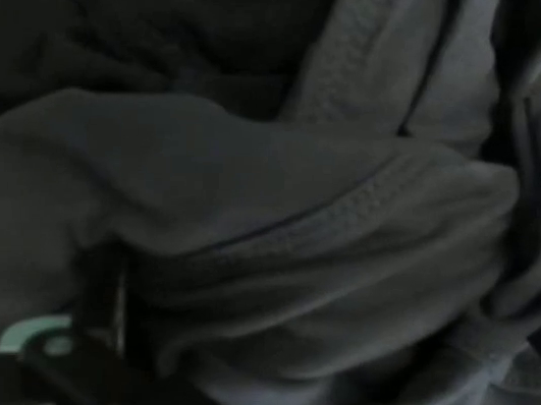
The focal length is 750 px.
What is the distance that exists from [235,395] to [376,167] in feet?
0.174

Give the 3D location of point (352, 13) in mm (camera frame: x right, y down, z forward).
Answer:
(16, -37, 146)

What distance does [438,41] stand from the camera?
0.152m

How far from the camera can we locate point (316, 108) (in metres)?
0.147

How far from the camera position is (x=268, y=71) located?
159 millimetres

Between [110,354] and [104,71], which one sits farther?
[104,71]

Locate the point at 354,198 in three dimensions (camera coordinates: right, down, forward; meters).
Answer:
(0.015, -0.001, 0.140)

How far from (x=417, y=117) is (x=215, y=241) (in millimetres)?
47

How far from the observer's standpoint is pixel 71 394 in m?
0.102

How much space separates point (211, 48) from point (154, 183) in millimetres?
37

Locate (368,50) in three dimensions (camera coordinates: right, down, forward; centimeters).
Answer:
(1.9, -3.0, 14.6)

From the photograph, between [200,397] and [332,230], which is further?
[332,230]

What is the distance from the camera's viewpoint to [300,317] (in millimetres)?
148

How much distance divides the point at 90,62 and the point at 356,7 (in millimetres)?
57

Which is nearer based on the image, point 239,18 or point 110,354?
point 110,354

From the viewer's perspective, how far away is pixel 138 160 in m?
0.139

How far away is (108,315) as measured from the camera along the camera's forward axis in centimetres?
12.5

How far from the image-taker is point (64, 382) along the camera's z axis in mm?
104

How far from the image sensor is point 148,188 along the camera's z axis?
138mm

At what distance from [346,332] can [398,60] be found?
0.054 metres
